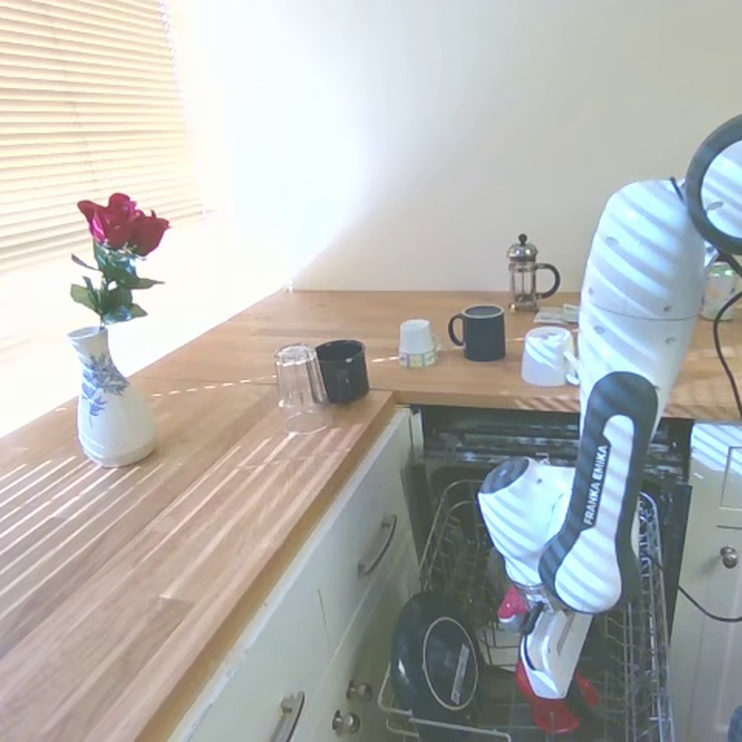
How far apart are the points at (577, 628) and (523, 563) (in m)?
0.129
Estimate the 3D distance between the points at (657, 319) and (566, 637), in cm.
41.1
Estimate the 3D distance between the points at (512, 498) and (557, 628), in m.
0.173
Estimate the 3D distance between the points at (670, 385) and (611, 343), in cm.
6.7
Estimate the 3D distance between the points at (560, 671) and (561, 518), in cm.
20.1
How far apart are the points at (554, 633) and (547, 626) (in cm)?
1.0
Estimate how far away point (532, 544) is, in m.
0.702
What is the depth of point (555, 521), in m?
0.663
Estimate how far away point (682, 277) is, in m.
0.549
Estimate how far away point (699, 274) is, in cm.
55.5
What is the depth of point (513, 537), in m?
0.702
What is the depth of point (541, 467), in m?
0.715
